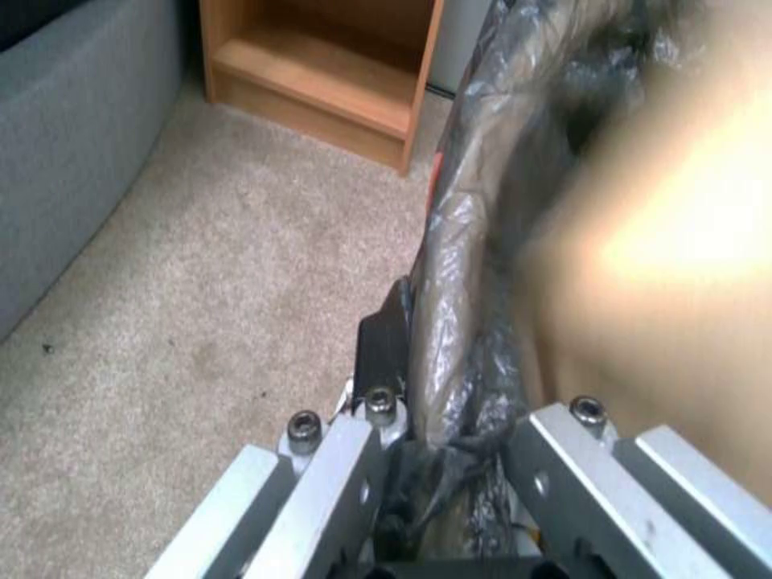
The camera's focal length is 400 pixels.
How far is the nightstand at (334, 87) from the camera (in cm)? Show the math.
True size ≈ 39.8 cm
Opposite edges: (206, 87), (425, 87)
Size in pixels = 425 - 206 = 219 px
Distance from the camera = focal length * true size / size in pixels = 400 * 39.8 / 219 = 72.7 cm
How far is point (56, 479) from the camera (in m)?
0.369
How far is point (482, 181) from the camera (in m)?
0.118
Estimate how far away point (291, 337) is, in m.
0.502
